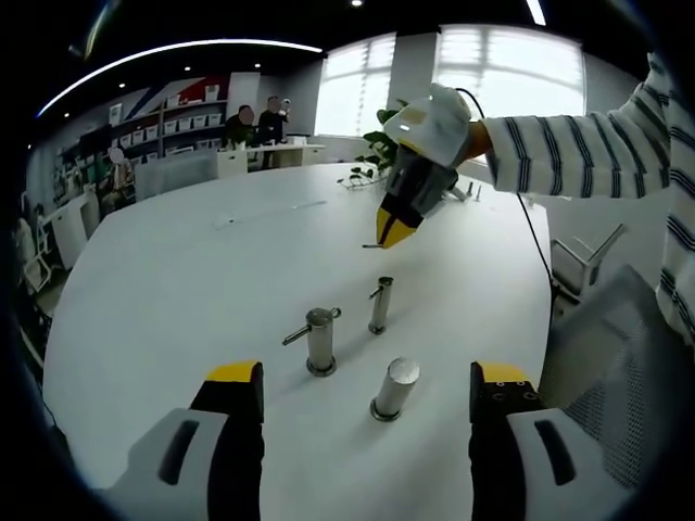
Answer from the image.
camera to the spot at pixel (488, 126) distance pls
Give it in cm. 19.8
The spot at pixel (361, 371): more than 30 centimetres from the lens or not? no
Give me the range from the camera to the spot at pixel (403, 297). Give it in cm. 28.8
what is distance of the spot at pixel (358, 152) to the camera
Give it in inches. 122.7
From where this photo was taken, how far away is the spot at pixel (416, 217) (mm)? 255
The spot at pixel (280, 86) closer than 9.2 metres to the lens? yes
